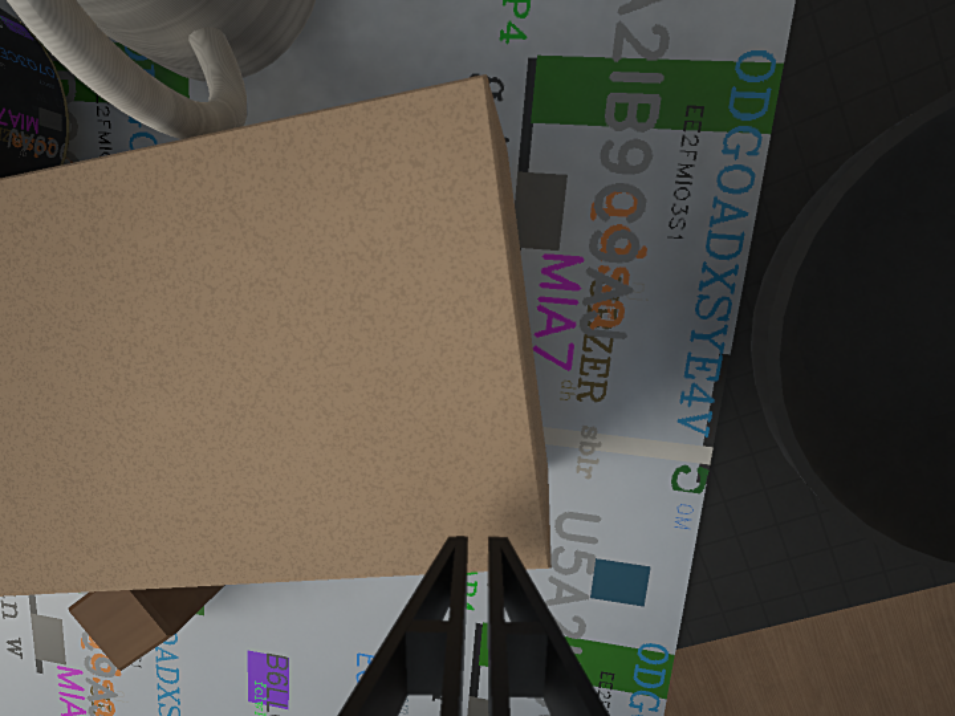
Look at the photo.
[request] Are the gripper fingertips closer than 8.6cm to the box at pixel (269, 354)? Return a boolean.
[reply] true
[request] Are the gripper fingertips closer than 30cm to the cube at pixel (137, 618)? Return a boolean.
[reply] true
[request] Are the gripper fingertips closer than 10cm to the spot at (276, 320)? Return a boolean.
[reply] true
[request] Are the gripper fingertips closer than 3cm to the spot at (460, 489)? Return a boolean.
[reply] true
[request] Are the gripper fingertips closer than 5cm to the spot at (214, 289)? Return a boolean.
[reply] false
